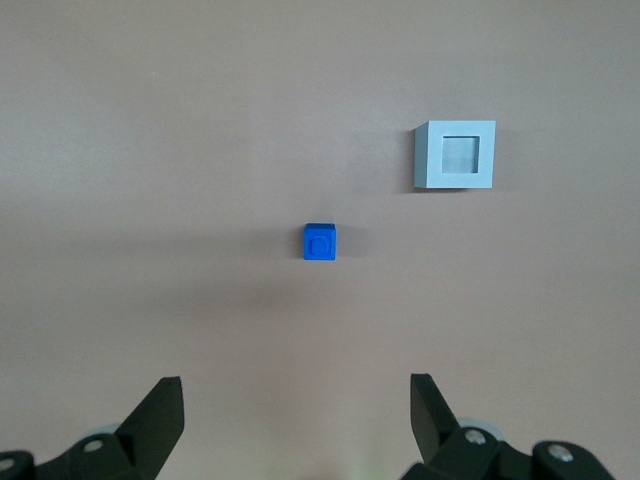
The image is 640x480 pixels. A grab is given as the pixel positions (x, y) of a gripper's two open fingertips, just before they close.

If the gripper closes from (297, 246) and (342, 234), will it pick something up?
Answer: Yes

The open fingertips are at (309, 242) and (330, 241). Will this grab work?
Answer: No

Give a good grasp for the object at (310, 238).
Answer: [[297, 241], [342, 241]]

